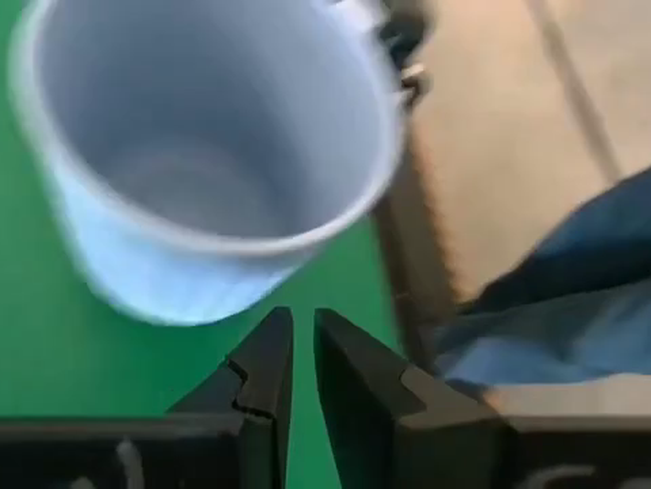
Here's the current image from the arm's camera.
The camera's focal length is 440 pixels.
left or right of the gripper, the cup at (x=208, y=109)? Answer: left
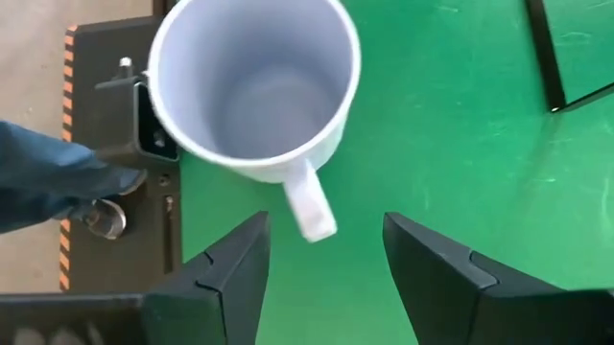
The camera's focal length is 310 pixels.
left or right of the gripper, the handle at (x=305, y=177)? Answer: left
